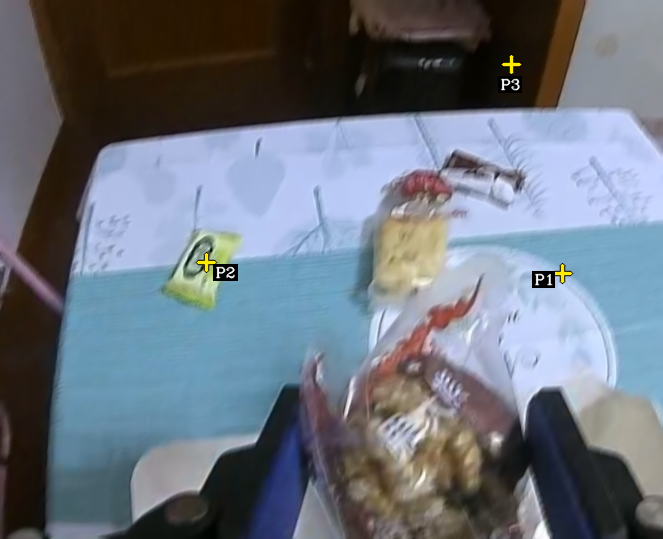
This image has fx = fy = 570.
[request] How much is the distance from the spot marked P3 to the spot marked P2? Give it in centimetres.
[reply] ~90.9 cm.
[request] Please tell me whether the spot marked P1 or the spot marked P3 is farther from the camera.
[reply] The spot marked P3.
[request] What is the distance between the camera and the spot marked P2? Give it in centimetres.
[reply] ~46.6 cm.
